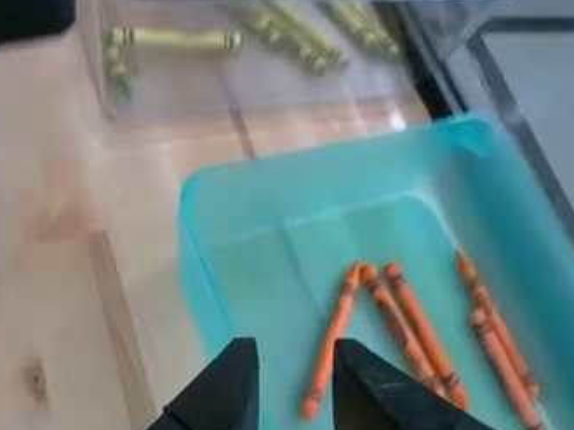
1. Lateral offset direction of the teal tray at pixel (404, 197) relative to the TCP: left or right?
right
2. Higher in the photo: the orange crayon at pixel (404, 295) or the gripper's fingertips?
the orange crayon at pixel (404, 295)
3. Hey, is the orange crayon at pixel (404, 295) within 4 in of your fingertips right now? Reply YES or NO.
NO
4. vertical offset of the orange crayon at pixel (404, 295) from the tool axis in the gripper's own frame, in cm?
down by 6
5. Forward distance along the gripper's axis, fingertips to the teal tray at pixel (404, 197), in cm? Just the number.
24
